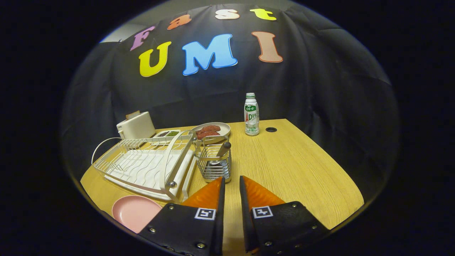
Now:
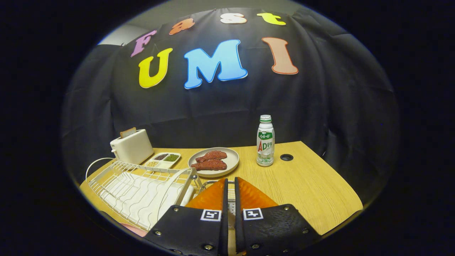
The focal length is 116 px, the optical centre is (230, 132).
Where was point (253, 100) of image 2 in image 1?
[242, 83]
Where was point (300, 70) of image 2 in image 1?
[285, 59]
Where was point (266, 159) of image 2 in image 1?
[253, 129]
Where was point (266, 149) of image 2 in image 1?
[251, 119]
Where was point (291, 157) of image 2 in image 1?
[275, 129]
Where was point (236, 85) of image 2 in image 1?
[228, 72]
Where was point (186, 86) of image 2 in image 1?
[184, 73]
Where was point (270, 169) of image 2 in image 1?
[257, 138]
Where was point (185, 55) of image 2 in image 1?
[183, 47]
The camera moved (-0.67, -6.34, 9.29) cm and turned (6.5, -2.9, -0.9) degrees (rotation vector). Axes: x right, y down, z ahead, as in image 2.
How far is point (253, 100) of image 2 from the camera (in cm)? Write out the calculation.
Same point in image 1: (242, 83)
Lens distortion: too large to triangulate
Depth ~ 51.8 cm
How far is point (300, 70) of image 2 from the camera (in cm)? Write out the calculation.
Same point in image 1: (285, 59)
Lens distortion: too large to triangulate
Depth ~ 44.1 cm
